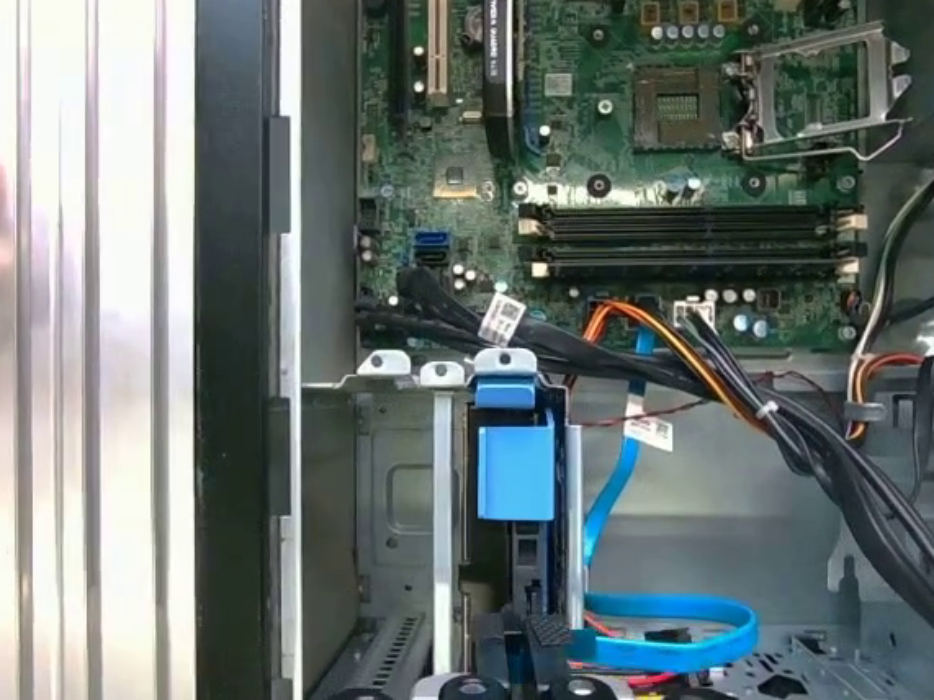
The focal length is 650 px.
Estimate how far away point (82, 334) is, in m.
0.356
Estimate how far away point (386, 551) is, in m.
0.338
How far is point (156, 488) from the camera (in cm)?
35.2
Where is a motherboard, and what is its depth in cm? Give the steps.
Location: (552, 162)
Edge pixels: (360, 175), (859, 175)
Size in pixels = 859 − 360 = 499 px
Physical size ≈ 24.3 cm
Distance = focal length × physical size / size in pixels = 650 × 24.3 / 499 = 31.7 cm
